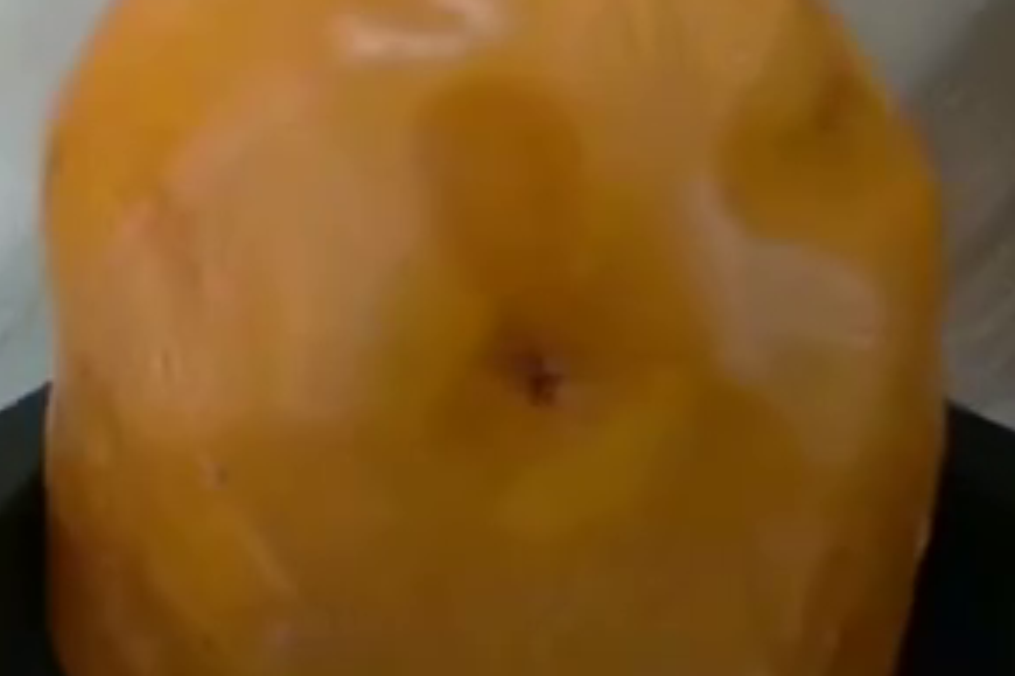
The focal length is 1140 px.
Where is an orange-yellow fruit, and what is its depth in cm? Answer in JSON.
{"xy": [488, 208], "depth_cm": 6.2}
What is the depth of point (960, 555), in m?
0.08
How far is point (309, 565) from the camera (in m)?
0.06
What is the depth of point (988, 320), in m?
0.11
